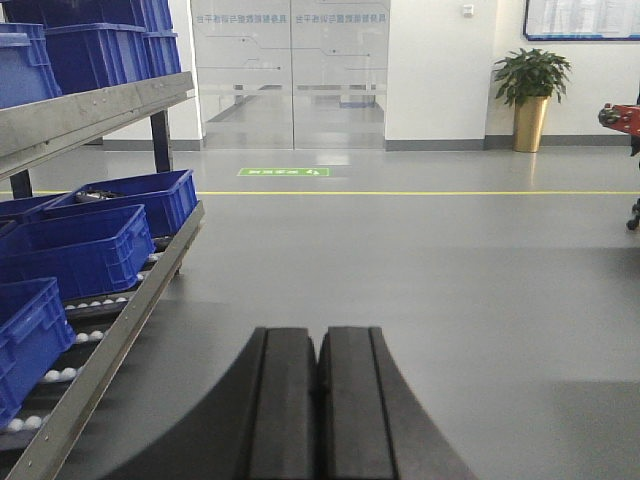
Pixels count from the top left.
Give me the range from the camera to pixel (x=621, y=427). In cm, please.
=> roughly 134.5 centimetres
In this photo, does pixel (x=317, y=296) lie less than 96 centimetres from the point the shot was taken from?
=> no
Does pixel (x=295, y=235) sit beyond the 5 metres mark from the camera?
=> no
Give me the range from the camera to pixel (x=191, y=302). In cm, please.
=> roughly 200.8 centimetres
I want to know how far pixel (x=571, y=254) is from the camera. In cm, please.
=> roughly 240.7 centimetres
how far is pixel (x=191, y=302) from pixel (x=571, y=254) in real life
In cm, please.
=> roughly 181.6 centimetres
